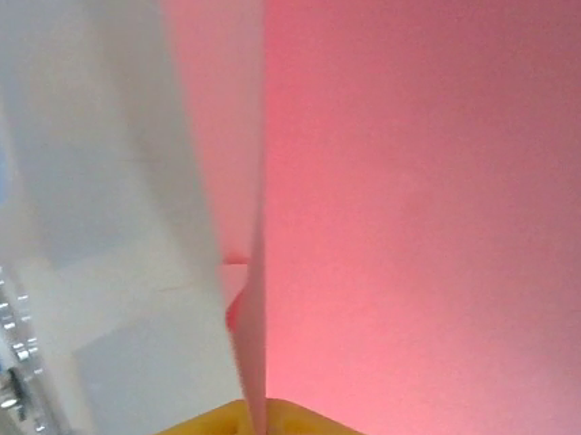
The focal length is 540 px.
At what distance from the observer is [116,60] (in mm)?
163

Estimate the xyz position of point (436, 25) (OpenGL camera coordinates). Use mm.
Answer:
(24, 32, -90)

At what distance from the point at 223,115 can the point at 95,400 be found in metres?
0.22

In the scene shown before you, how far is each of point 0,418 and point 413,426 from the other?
0.57 m

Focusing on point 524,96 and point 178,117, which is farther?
point 178,117

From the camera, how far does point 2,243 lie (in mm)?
329

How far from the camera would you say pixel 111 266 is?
21.5cm

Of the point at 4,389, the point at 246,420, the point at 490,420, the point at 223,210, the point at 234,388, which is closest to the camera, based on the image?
the point at 246,420

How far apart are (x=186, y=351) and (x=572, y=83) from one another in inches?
5.99

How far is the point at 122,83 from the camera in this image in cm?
16.4

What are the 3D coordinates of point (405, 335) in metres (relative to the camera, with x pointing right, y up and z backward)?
(0.024, -0.025, -0.115)

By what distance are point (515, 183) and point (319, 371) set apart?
73 millimetres

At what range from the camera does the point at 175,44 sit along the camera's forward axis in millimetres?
139

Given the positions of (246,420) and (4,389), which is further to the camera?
(4,389)

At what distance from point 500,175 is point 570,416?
0.144 ft

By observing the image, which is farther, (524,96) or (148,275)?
(148,275)

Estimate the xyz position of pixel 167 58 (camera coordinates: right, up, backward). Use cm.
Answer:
(-3.3, 4.3, -14.4)

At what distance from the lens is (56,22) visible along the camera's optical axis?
7.22 inches

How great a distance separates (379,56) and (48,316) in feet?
0.91

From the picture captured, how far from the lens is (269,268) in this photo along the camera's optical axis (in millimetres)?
141

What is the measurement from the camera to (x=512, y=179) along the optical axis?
0.291 feet

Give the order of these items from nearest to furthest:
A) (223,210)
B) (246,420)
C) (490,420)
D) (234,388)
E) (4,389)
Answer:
(246,420) → (490,420) → (223,210) → (234,388) → (4,389)

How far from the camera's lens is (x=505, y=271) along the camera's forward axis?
94 mm
